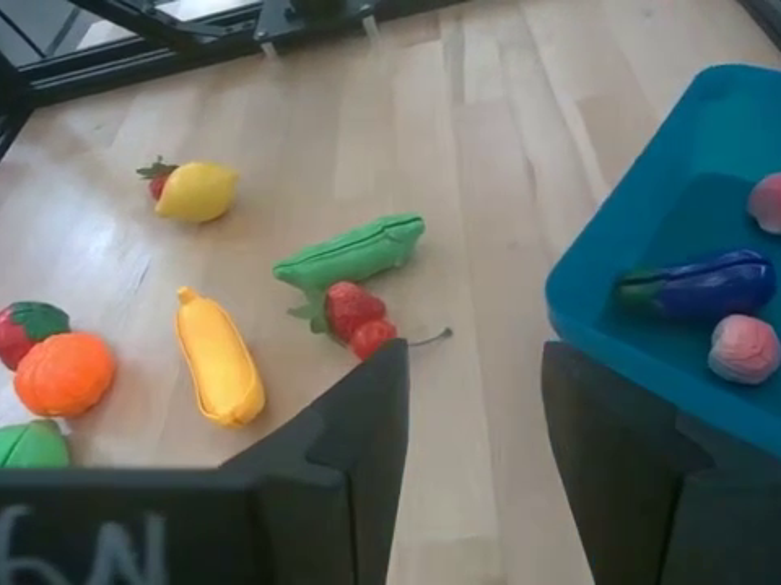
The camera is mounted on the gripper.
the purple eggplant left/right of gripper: Right.
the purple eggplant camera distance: 25.4 cm.
